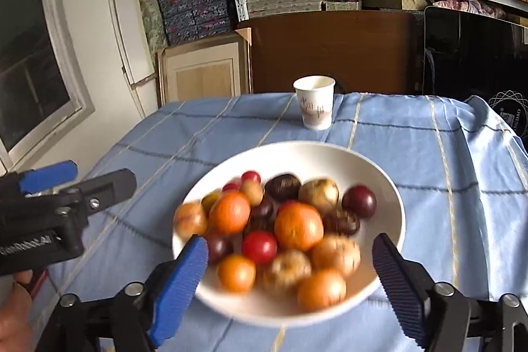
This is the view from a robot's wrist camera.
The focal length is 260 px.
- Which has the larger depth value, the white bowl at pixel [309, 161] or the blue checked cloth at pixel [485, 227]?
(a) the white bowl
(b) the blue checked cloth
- (a)
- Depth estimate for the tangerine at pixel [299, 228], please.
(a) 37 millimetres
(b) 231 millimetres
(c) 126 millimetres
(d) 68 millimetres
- (b)
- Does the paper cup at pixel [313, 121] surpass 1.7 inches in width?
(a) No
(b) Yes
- (b)
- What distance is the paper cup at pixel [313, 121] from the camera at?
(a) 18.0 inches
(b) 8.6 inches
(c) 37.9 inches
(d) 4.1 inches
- (a)
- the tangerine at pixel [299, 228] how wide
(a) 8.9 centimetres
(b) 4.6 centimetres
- (b)
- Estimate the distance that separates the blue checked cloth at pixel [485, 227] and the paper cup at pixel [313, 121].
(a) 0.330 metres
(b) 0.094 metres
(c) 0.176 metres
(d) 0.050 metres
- (a)
